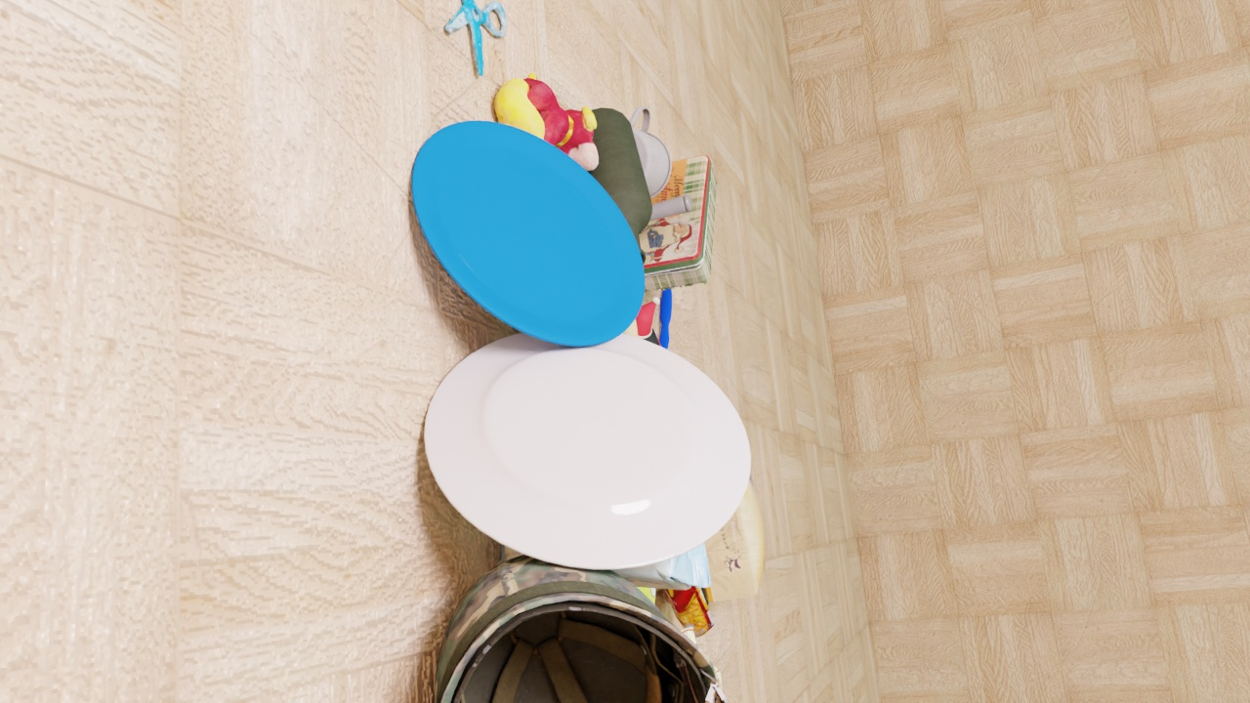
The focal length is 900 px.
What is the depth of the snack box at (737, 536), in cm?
118.7
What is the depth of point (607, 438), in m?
0.66
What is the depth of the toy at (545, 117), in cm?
88.9
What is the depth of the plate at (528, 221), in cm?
75.2
